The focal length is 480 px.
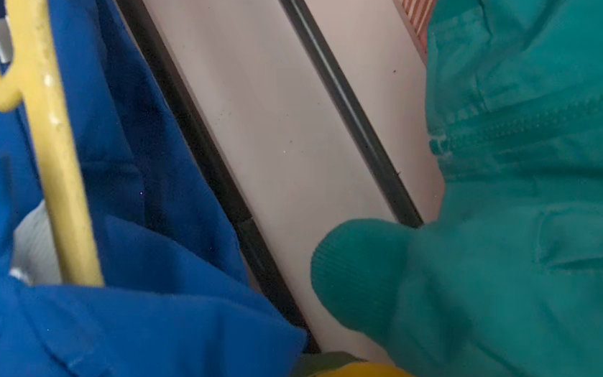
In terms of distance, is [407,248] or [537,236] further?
[407,248]

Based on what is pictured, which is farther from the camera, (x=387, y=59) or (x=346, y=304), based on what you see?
(x=387, y=59)

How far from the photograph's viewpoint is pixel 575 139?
229mm

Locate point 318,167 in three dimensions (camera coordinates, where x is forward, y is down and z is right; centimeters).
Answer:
(46.6, -1.9, 1.0)

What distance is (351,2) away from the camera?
549 millimetres

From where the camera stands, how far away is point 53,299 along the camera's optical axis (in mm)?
83

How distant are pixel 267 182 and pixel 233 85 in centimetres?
8.7

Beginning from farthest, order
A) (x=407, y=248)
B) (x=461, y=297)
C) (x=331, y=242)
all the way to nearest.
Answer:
(x=331, y=242) → (x=407, y=248) → (x=461, y=297)

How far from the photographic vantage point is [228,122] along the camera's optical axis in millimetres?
419

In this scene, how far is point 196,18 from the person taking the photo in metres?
0.42

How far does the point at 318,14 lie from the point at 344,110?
111 millimetres

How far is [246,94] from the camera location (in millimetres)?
437

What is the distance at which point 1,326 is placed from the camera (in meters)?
0.09

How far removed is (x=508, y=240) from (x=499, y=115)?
113 millimetres

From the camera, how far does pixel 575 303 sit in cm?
13.5

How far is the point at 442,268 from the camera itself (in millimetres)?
162

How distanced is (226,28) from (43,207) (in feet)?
1.21

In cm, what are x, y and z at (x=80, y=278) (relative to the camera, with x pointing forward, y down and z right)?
(9.6, 1.8, -4.7)

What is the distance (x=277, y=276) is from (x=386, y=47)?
0.976ft

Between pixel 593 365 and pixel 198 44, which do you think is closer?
pixel 593 365

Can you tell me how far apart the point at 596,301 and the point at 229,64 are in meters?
0.35

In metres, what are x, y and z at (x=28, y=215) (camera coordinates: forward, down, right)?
(0.101, 0.006, -0.063)

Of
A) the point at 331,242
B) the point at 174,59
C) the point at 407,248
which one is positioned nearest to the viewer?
the point at 407,248
